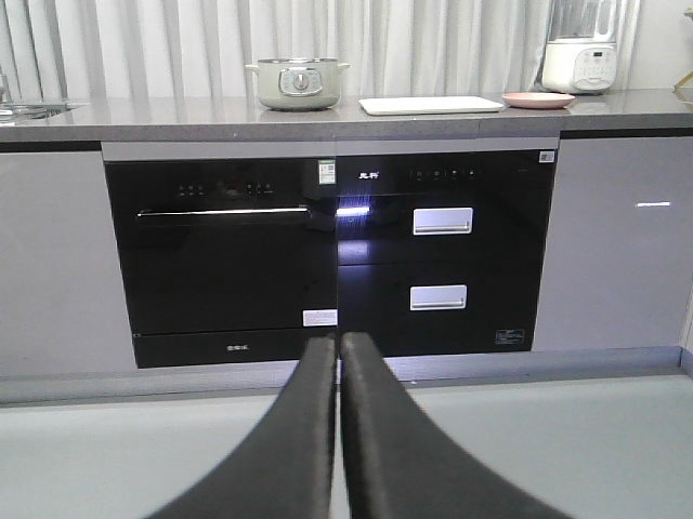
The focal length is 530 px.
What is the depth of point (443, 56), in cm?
189.7
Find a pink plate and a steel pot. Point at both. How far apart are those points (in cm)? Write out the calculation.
Pink plate: pixel (535, 102), depth ≈ 145.8 cm
Steel pot: pixel (299, 83), depth ≈ 145.9 cm
Offset in the image plane ≈ 64.2 cm
Depth offset = 145.9 - 145.8 = 0.1 cm
Distance = √(offset in the image plane² + depth offset²) = √(64.2² + 0.1²) = 64.2 cm
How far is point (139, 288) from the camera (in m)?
1.470
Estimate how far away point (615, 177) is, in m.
1.439
